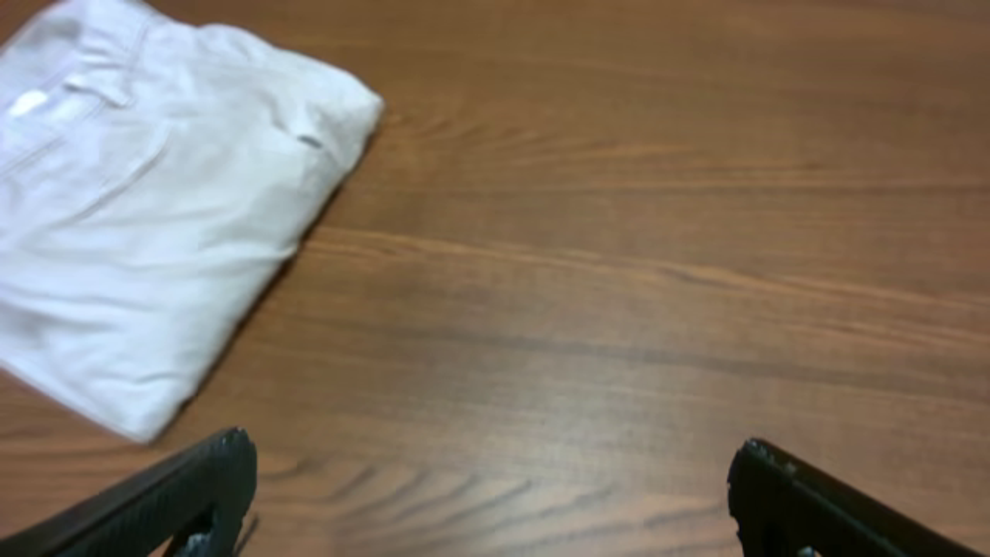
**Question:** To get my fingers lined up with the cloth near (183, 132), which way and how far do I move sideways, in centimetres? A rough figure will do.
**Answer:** Probably 22 cm left.

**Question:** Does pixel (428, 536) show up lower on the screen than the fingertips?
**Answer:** Yes.

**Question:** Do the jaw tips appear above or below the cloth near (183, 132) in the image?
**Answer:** The jaw tips appear below the cloth near (183, 132) in the image.

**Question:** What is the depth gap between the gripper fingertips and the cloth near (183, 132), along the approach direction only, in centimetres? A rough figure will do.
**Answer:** Estimated 28 cm.

